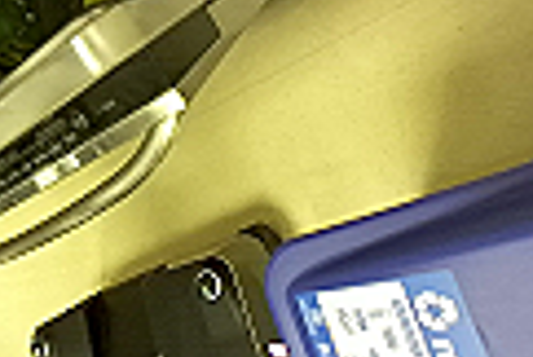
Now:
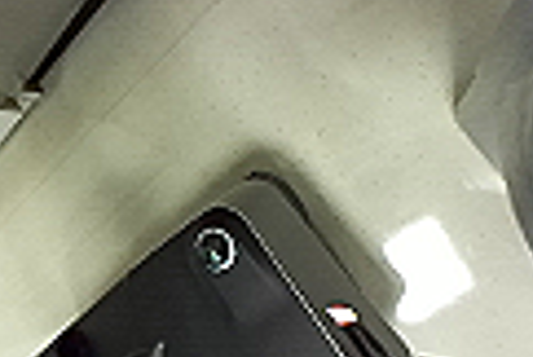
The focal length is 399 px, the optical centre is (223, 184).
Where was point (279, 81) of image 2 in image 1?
[295, 155]
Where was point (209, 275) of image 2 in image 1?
[201, 301]
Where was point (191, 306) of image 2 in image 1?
[183, 317]
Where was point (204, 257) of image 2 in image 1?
[199, 290]
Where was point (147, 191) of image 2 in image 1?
[175, 204]
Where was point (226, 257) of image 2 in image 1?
[214, 293]
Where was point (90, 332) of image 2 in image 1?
[110, 306]
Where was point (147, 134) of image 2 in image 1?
[186, 161]
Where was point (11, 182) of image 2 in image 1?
hidden
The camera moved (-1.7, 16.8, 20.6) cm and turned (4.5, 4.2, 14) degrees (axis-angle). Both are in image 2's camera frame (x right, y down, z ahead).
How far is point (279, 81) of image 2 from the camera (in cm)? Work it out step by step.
Same point in image 1: (295, 155)
Lens distortion: small
With the camera's turn undone = (295, 155) rotated by (-4.5, -4.2, -14) degrees = (260, 173)
Disparity in y = 173 - 81 = 92 px
Pixels from centre = 173 - 184 = -11 px
Depth = (focal length * move down - pixels from centre * move ahead) / disparity = (399 * 16.8 - (-11) * 20.6) / 92 = (6703.2 - (-226.6)) / 92 = 6929.8 / 92 = 75.3 cm
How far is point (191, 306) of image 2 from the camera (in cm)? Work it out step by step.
Same point in image 1: (183, 317)
Lens distortion: small
With the camera's turn undone = (183, 317) rotated by (-4.5, -4.2, -14) degrees = (190, 363)
Disparity in y = 363 - 306 = 57 px
Pixels from centre = 363 - 184 = 179 px
Depth = (focal length * move down - pixels from centre * move ahead) / disparity = (399 * 16.8 - 179 * 20.6) / 57 = (6703.2 - 3687.4) / 57 = 3015.8 / 57 = 52.9 cm
